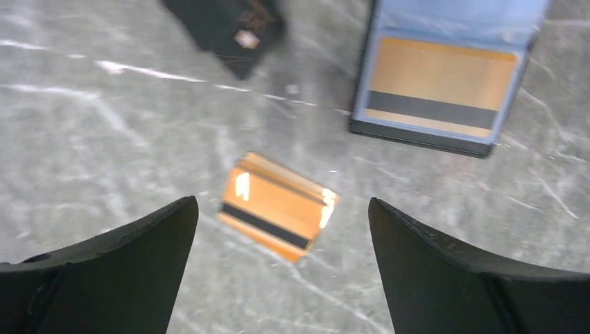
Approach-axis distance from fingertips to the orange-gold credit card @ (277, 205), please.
approx. 5.8 centimetres
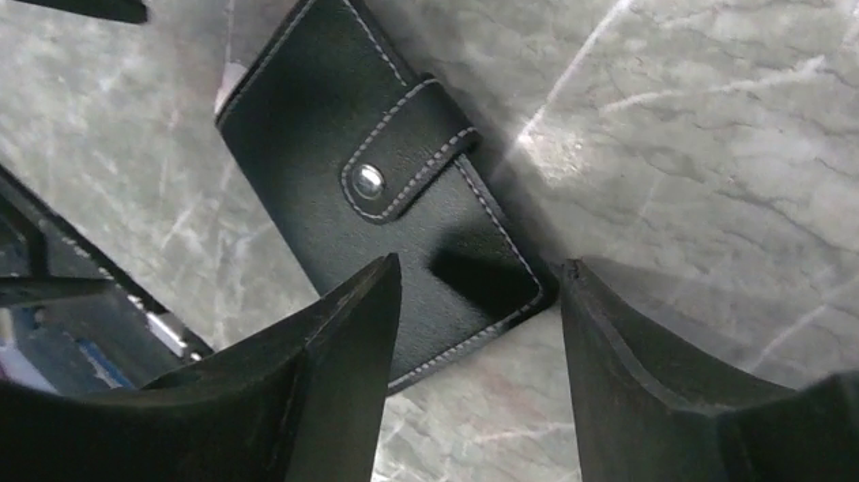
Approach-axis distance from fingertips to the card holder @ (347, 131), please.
approx. 3.5 centimetres
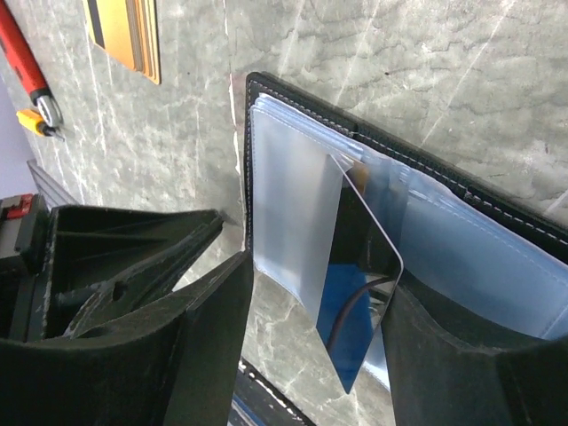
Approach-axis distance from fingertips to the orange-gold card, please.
approx. 12.9 centimetres
